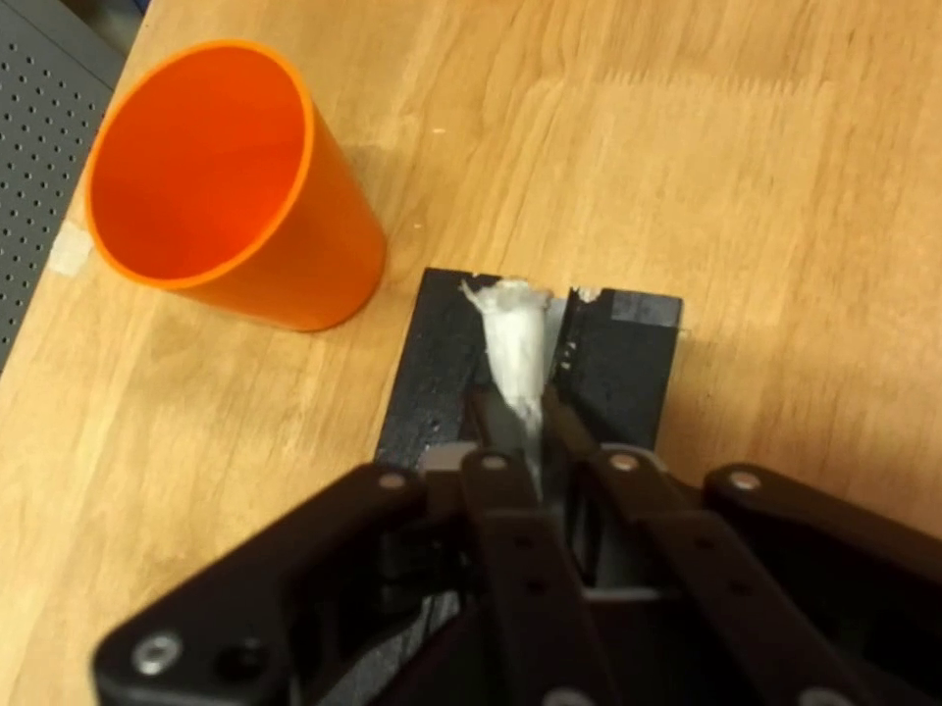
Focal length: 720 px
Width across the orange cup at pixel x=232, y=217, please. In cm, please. 7.2 centimetres
